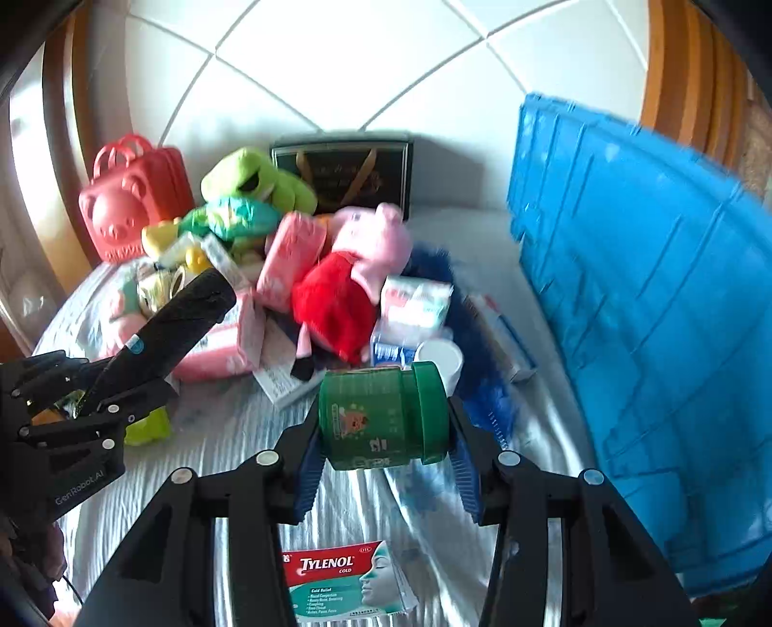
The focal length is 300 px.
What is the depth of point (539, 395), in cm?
30.3
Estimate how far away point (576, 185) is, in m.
0.23
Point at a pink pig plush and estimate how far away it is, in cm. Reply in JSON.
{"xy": [376, 236], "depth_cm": 32.8}
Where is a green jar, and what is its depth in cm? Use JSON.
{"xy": [379, 416], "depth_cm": 9.2}
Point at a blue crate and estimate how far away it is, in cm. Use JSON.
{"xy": [623, 221], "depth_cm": 16.8}
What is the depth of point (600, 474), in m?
0.06
